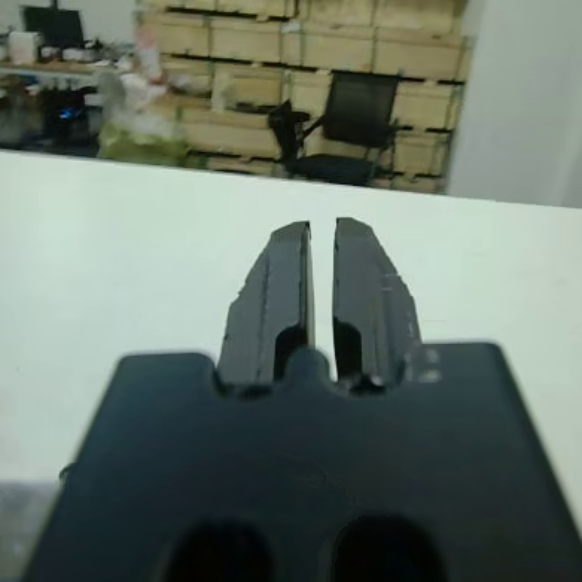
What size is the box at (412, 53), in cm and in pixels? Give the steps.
Real size ≈ 44.4 cm
Endpoints: (375, 49), (459, 59)
Size in pixels = sqrt((459 - 375)^2 + (59 - 49)^2) = 85 px
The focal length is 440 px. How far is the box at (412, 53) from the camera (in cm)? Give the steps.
Distance = focal length * real size / size in pixels = 440 * 44.4 / 85 = 229.8 cm
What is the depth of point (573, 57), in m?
2.08
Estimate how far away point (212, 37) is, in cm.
249.9
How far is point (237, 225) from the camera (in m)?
0.48
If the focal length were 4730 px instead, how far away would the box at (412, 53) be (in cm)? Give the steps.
Distance = focal length * real size / size in pixels = 4730 * 44.4 / 85 = 2470.7 cm
